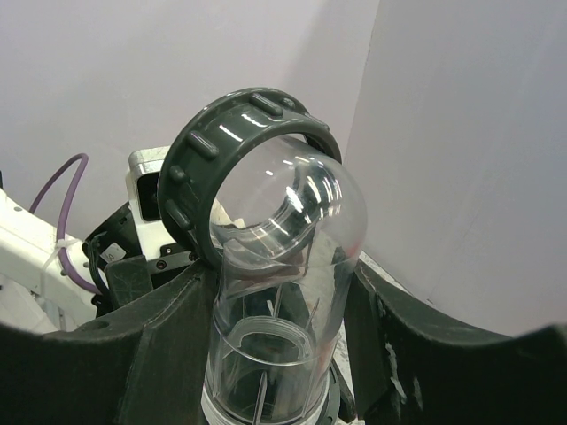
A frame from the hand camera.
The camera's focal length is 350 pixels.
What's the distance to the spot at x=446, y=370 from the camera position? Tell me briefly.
Depth: 0.052 m.
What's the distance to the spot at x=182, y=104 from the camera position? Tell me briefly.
Depth: 0.711 m.
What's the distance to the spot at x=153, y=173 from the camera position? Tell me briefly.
Depth: 0.204 m.
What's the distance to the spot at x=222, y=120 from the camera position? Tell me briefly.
Depth: 0.103 m.
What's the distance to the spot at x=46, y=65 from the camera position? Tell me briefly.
Depth: 0.563 m.
